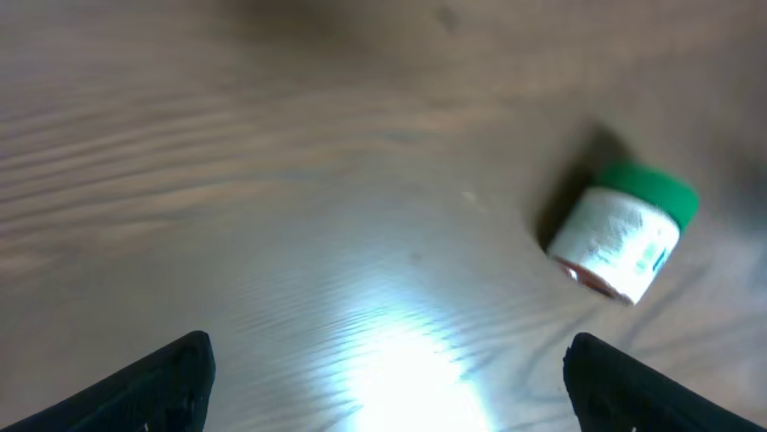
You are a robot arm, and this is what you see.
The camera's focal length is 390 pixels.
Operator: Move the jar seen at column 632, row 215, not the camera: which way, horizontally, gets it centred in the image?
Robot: Left
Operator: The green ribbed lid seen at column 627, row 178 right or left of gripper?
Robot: Right
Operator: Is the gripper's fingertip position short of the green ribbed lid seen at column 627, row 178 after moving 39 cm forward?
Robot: No
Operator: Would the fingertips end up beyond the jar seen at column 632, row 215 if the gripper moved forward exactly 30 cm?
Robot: Yes
